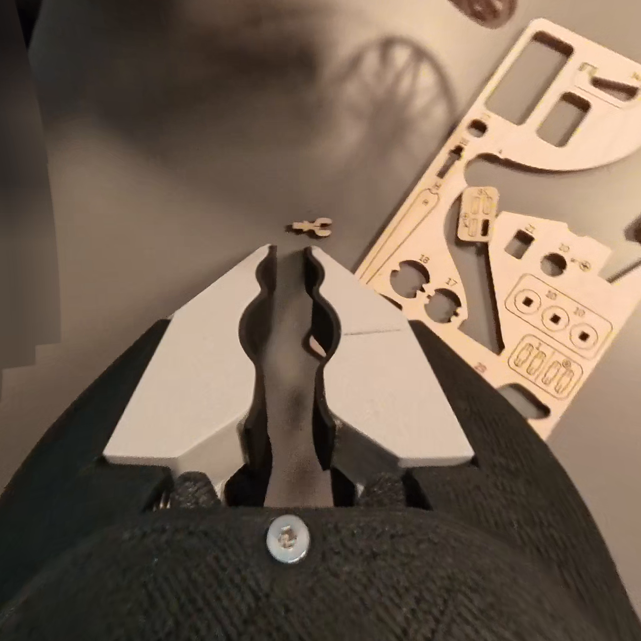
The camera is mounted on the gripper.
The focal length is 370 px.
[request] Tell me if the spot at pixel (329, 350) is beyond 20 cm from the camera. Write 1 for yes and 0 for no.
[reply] 0
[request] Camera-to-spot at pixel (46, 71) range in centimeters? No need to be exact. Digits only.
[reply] 16
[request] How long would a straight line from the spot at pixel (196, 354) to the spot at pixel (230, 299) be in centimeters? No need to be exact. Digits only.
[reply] 2
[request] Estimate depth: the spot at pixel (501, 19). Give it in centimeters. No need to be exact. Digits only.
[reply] 12
